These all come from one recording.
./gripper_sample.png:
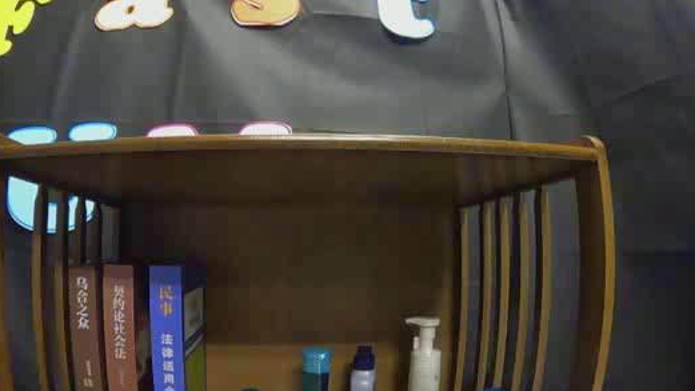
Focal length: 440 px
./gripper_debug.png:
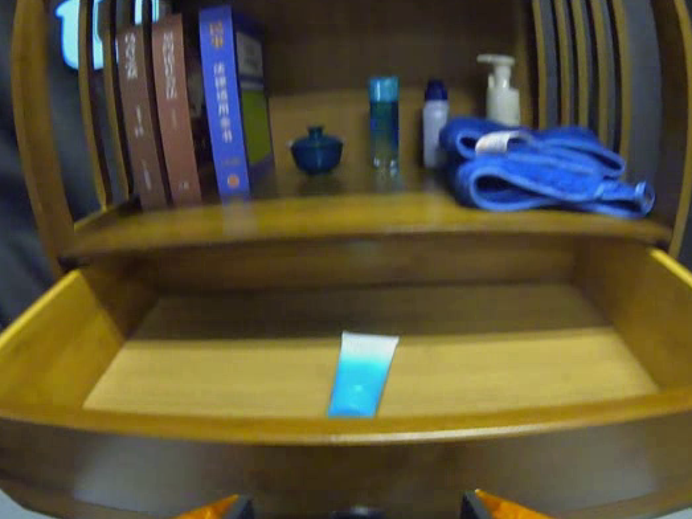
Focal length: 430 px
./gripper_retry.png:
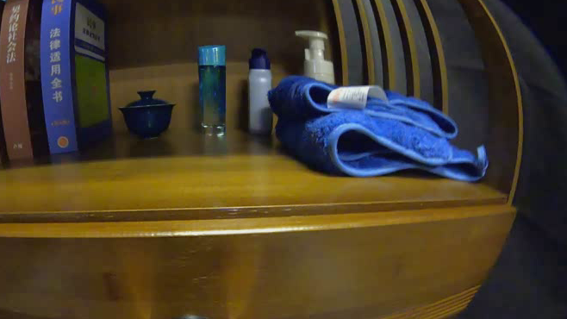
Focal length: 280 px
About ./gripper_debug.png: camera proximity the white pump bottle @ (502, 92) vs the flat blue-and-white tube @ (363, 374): the flat blue-and-white tube
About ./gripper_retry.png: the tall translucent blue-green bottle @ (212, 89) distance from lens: 0.355 meters
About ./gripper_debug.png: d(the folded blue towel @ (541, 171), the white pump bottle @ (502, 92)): 0.229 meters
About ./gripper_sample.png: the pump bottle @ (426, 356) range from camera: 0.550 meters
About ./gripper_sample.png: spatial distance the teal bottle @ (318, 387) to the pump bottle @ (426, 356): 0.153 meters
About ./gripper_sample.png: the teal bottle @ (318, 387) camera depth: 0.522 meters
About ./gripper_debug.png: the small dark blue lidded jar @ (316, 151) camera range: 0.518 meters
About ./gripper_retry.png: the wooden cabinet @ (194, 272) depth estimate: 0.107 meters
